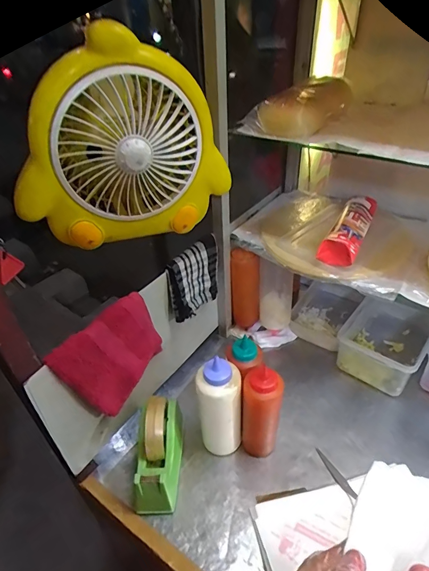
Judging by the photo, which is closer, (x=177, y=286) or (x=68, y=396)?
(x=68, y=396)

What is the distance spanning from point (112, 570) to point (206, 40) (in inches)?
65.02

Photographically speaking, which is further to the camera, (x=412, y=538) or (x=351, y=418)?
(x=351, y=418)

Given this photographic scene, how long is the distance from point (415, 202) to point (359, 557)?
623mm

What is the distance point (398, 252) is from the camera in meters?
0.636

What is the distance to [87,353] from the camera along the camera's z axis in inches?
19.38

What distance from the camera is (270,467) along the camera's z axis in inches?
24.17

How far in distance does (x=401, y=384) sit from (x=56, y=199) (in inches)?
25.60

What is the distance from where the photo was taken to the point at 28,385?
1.450ft

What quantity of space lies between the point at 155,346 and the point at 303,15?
62.0 centimetres

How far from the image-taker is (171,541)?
531 mm

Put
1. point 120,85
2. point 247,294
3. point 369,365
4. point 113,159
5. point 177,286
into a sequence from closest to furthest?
point 120,85 → point 113,159 → point 177,286 → point 369,365 → point 247,294

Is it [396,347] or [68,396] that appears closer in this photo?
[68,396]

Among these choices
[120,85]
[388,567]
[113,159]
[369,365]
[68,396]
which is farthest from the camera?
[369,365]

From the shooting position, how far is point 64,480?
182.2cm

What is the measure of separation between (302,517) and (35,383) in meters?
0.429

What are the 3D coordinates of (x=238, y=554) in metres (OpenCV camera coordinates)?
(0.034, 0.384, 0.519)

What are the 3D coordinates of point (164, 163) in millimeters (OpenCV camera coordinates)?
(-66, -159, 475)

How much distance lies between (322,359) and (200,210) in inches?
17.00

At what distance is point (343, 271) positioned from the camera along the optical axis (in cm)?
59.7

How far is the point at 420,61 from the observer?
595mm

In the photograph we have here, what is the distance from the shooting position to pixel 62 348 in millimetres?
471

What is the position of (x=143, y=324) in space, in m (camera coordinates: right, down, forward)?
(-0.113, 0.061, 0.578)
